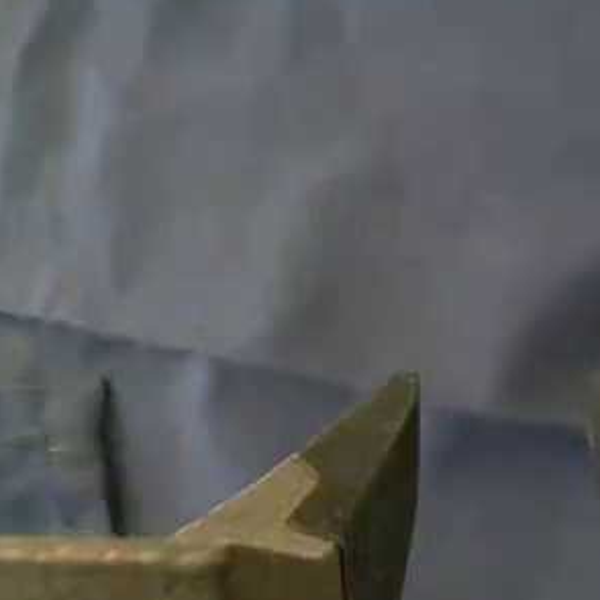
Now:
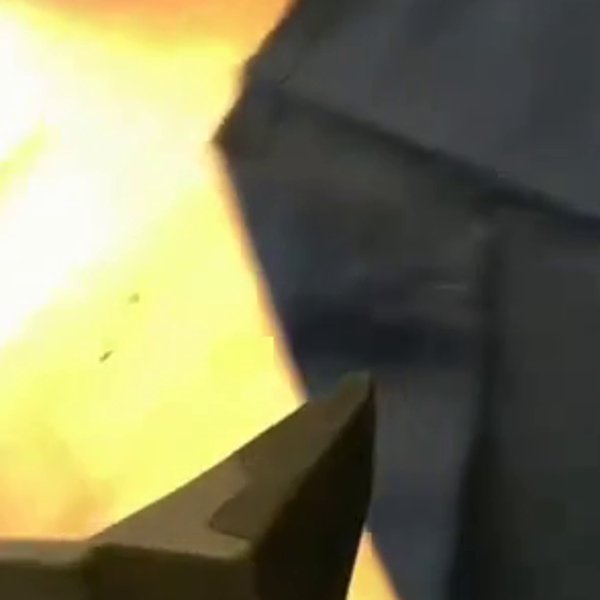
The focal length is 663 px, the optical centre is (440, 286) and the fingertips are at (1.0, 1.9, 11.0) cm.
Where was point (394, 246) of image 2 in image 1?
[6, 426]
